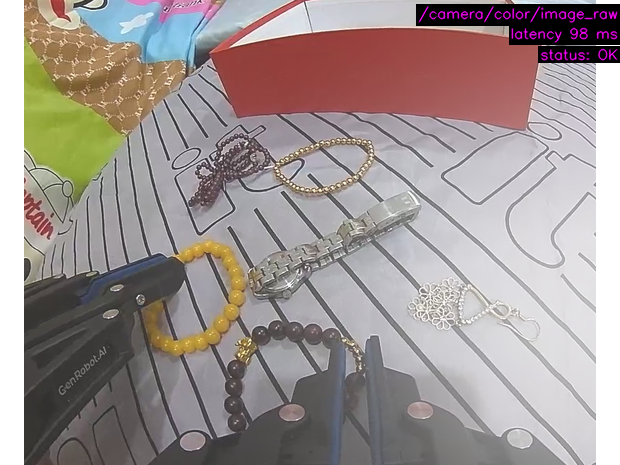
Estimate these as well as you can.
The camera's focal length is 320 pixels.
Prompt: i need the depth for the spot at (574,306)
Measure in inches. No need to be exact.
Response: 4

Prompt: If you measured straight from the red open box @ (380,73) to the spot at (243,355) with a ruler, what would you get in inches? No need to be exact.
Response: 7

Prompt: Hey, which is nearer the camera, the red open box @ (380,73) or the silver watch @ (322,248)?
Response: silver watch

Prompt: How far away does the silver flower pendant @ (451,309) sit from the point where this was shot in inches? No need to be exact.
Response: 5

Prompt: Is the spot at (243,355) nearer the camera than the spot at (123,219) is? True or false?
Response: true

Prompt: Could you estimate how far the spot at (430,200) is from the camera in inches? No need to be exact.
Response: 6

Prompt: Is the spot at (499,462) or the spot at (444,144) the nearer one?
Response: spot at (499,462)

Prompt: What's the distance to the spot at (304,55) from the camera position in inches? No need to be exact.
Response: 8

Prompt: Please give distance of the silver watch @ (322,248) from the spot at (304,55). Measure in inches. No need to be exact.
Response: 5

